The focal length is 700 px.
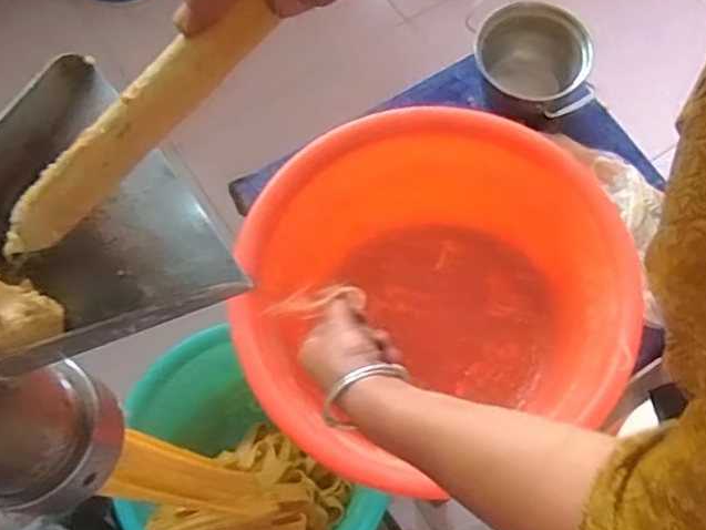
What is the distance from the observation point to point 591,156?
36.71 inches

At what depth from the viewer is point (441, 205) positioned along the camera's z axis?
2.980ft

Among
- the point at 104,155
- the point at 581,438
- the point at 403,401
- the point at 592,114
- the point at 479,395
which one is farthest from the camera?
the point at 592,114

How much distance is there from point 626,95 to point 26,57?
147.3 cm

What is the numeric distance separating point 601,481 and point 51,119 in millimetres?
351

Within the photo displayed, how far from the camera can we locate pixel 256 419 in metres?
1.217

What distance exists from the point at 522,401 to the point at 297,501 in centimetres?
40.5

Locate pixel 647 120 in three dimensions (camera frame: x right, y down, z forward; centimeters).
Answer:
(64.3, -31.3, 150.3)

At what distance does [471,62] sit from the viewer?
1.031 meters

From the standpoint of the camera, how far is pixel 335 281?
36.33 inches

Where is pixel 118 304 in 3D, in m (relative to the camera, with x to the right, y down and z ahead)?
(-0.117, 0.021, 0.366)

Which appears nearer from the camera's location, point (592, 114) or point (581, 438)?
point (581, 438)

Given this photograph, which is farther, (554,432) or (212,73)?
(554,432)

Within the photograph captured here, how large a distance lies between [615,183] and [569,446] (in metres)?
0.572

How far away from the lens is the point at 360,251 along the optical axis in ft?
3.033

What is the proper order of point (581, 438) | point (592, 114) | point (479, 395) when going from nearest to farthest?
point (581, 438)
point (479, 395)
point (592, 114)

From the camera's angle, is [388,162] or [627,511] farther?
[388,162]

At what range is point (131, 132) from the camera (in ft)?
1.046

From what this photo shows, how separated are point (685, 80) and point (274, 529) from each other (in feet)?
3.997

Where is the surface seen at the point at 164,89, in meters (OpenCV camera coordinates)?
(-0.079, -0.074, 0.317)

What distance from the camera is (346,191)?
2.876ft

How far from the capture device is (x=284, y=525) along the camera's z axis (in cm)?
102.6

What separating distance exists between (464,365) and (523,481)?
441mm
